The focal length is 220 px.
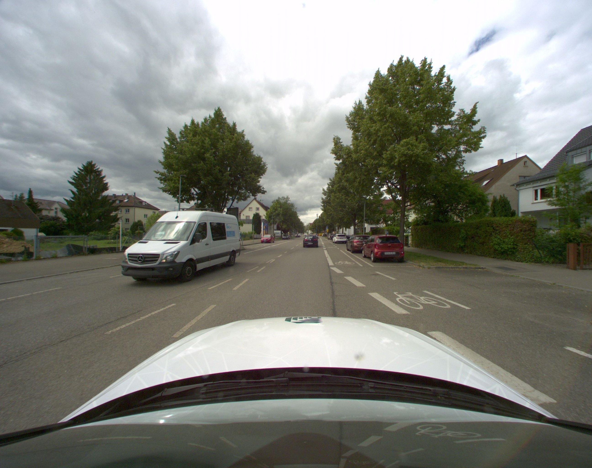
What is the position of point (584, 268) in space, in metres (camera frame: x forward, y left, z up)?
(8.13, -10.45, -1.29)

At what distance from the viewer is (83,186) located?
5482cm

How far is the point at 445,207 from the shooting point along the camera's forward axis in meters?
19.8

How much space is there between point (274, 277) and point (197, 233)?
11.2 feet

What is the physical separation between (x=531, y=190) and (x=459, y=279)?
22.7m

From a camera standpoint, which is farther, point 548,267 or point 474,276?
point 548,267

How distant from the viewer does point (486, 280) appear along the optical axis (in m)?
7.22

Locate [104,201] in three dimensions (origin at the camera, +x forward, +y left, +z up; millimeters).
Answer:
(56219, 49741, 7733)

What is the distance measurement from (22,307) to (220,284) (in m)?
4.19

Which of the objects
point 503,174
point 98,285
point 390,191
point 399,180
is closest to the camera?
point 98,285

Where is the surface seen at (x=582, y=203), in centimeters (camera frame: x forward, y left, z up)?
(1750, -2234, 229)

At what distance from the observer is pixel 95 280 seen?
25.1ft

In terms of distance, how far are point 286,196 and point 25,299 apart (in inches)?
2451

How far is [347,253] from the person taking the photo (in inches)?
674

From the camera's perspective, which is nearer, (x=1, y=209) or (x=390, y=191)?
(x=390, y=191)

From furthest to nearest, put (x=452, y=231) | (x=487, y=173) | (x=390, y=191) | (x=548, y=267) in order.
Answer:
(x=487, y=173)
(x=390, y=191)
(x=452, y=231)
(x=548, y=267)

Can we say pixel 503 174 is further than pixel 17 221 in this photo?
No

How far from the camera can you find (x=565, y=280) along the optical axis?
6.77 metres

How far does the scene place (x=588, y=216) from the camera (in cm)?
1662

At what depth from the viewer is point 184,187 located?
60.9 ft

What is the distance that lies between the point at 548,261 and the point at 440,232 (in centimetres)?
692

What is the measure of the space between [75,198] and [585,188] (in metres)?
85.1

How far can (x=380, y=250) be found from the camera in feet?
37.8
